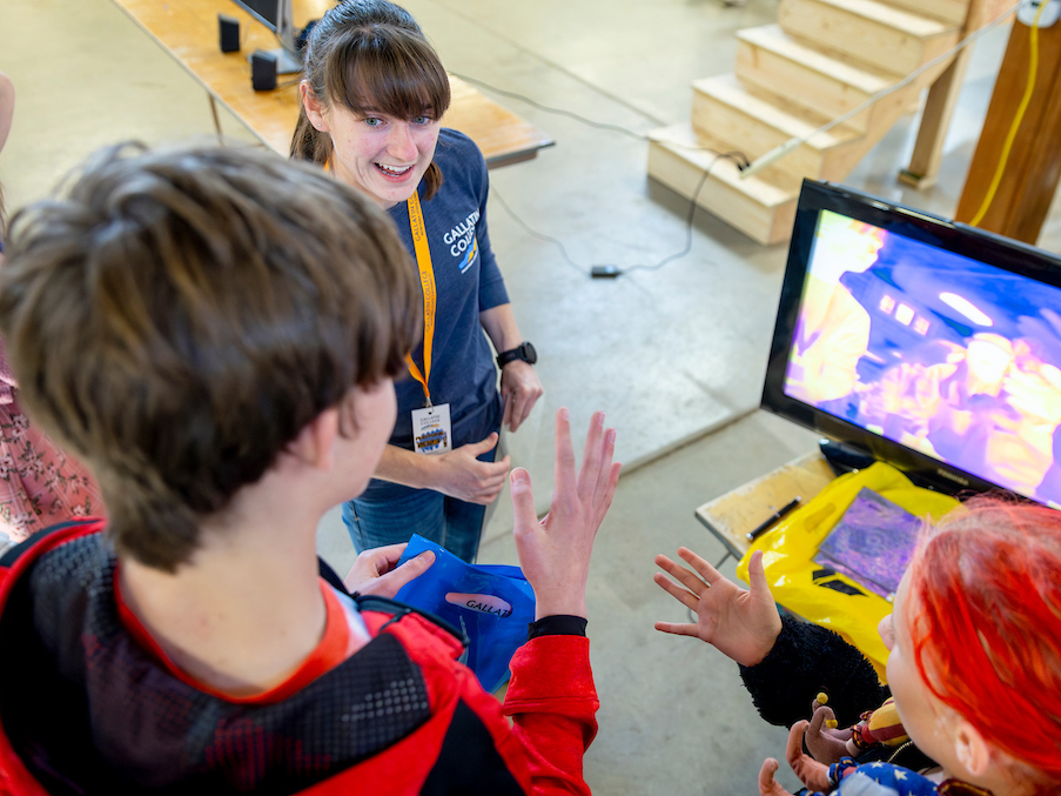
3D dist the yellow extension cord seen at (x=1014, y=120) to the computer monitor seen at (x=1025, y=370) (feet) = 4.9
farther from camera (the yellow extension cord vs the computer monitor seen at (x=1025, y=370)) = yellow extension cord
